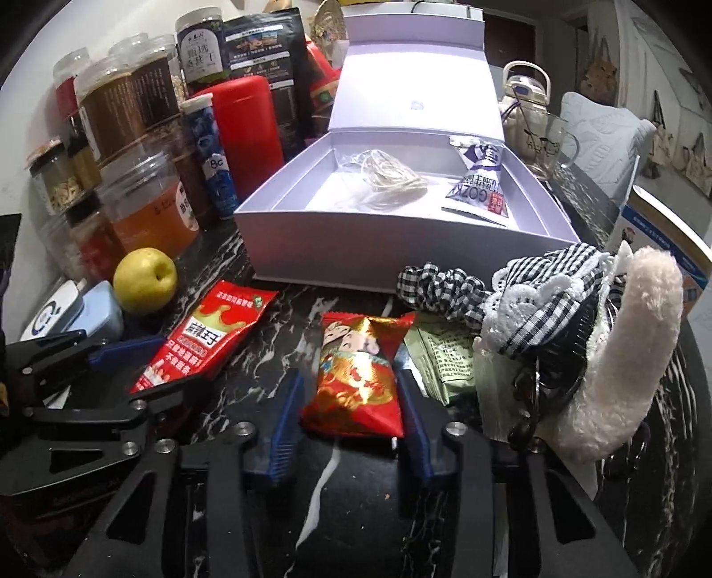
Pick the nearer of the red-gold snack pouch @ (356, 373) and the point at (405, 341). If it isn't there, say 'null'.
the red-gold snack pouch @ (356, 373)
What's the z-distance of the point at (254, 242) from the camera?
6.9 in
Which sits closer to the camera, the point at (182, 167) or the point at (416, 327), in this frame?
the point at (416, 327)
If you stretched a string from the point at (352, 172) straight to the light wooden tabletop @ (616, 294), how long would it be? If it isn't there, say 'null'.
null
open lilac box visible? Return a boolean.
true
